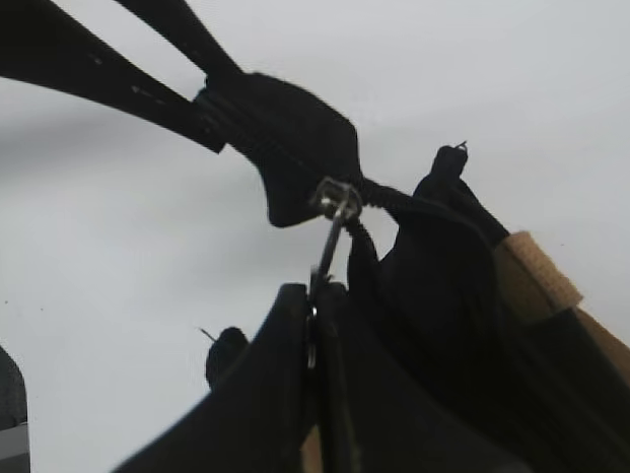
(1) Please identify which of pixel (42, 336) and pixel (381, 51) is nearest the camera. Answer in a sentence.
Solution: Comparing pixel (42, 336) and pixel (381, 51), the smaller distance from the camera belongs to pixel (42, 336).
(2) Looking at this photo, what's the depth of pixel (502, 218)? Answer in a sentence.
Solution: From the lens, pixel (502, 218) is about 34.4cm away.
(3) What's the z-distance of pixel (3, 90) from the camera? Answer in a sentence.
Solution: Pixel (3, 90) sits 42.6cm from the camera.
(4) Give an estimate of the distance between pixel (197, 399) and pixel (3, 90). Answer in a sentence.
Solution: The segment joining pixel (197, 399) and pixel (3, 90) has a length of 31.6cm.
